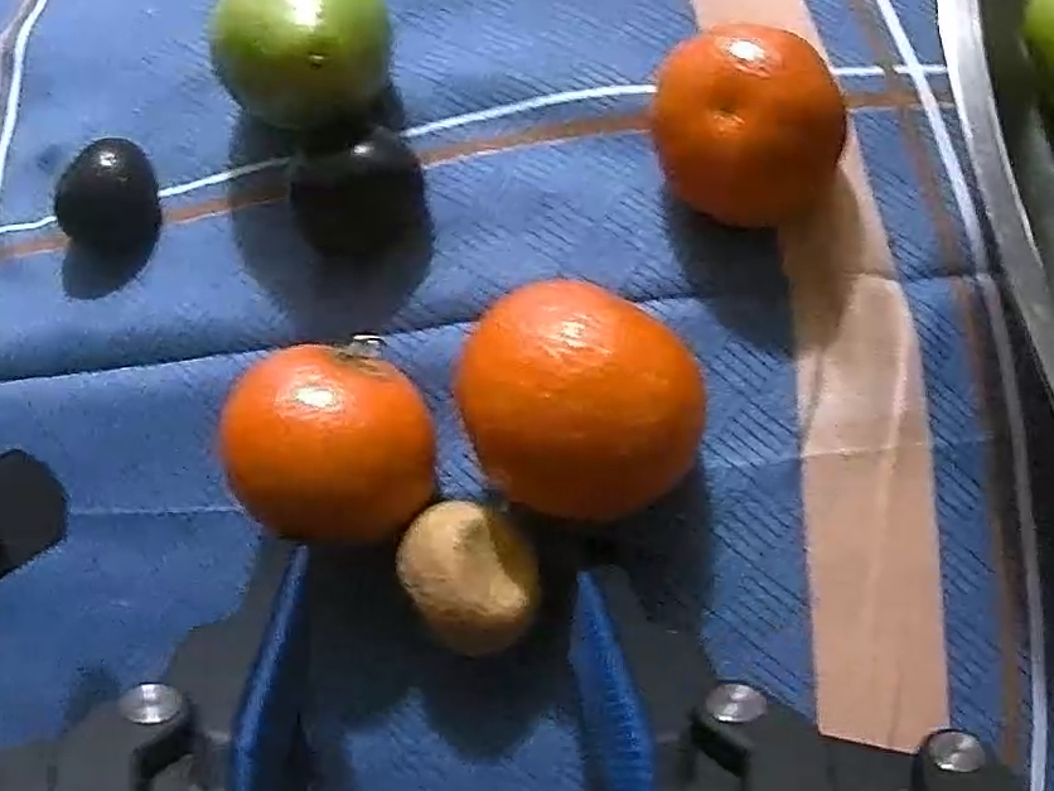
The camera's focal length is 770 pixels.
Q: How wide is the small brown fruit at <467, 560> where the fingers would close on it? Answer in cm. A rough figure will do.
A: It's about 2 cm across.
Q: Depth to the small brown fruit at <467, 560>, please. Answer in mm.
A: Looks like 117 mm.
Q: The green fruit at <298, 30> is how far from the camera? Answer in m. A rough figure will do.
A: 0.13 m, roughly.
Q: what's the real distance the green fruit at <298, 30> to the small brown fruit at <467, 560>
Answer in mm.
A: They're about 95 mm apart.
